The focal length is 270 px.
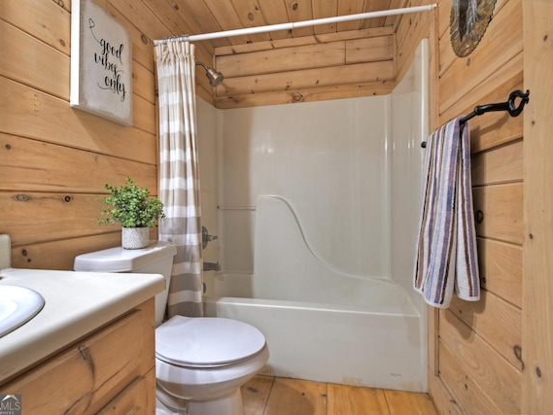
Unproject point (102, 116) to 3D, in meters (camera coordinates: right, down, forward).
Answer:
(-0.76, -0.40, 1.16)

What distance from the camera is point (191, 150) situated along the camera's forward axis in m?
1.52

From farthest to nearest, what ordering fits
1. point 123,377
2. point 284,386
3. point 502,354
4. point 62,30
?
point 284,386
point 62,30
point 502,354
point 123,377

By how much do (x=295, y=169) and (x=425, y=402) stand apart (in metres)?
1.65

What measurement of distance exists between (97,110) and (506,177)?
1.50 metres

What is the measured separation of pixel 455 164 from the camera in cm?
93

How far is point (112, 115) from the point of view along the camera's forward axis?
1.20 m

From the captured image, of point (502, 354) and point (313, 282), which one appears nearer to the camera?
point (502, 354)

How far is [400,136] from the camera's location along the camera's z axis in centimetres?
180

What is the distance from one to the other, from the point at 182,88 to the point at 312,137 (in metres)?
1.07

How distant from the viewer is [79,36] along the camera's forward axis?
1.05m

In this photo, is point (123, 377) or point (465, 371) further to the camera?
point (465, 371)

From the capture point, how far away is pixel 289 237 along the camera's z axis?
6.94 feet

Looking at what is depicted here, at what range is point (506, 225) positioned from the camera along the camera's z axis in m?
0.80

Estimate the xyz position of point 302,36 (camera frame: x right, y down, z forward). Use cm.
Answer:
(21, -137, 217)

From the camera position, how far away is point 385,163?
6.82 feet

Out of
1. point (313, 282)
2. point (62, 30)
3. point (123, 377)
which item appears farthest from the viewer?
point (313, 282)

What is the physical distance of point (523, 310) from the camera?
67cm

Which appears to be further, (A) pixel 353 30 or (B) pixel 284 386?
(A) pixel 353 30

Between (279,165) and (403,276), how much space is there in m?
1.22

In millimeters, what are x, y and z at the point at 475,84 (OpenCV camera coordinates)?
(691, -430, 954)

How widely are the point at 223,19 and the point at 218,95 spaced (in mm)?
574

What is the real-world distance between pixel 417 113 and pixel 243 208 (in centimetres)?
144
